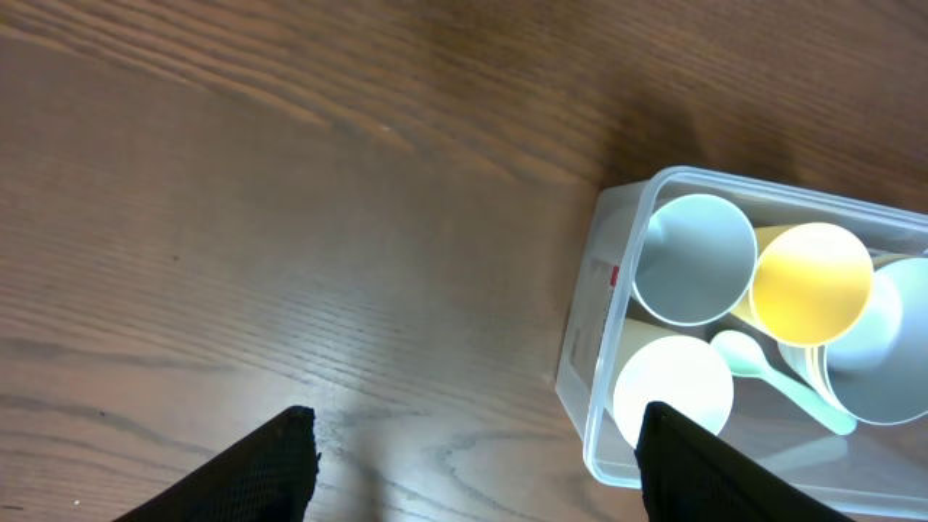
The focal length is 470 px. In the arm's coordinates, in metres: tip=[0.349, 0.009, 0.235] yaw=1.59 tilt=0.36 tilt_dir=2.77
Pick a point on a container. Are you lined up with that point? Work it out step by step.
Container: at (877, 490)
Where the gripper would land: (417, 266)
Gap right in the image ≈ 0.327 m
Gap up in the image ≈ -0.157 m
Image right, in the arm's axes = (cos(yaw), sin(yaw)) = (cos(1.59), sin(1.59)) = (-0.019, 1.000)
Image up, in the arm's axes = (-sin(yaw), cos(yaw)) = (-1.000, -0.019)
Move = gap right × image right + gap up × image up = 0.327 × (-0.019, 1.000) + (-0.157) × (-1.000, -0.019) = (0.151, 0.330) m
Target = tip + move = (0.349, 0.009) + (0.151, 0.330) = (0.500, 0.339) m
Distance to move = √(0.151² + 0.330²) = 0.363 m
Lined up (within 0.02 m)? 0.363 ≥ 0.02, so no
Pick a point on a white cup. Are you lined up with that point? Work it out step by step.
White cup: at (698, 261)
Where the gripper would land: (417, 266)
Gap right in the image ≈ 0.182 m
Gap up in the image ≈ 0.009 m
Image right, in the arm's axes = (cos(yaw), sin(yaw)) = (cos(1.59), sin(1.59)) = (-0.019, 1.000)
Image up, in the arm's axes = (-sin(yaw), cos(yaw)) = (-1.000, -0.019)
Move = gap right × image right + gap up × image up = 0.182 × (-0.019, 1.000) + 0.009 × (-1.000, -0.019) = (-0.012, 0.182) m
Target = tip + move = (0.349, 0.009) + (-0.012, 0.182) = (0.337, 0.191) m
Distance to move = √((-0.012)² + 0.182²) = 0.182 m
Lined up (within 0.02 m)? 0.182 ≥ 0.02, so no
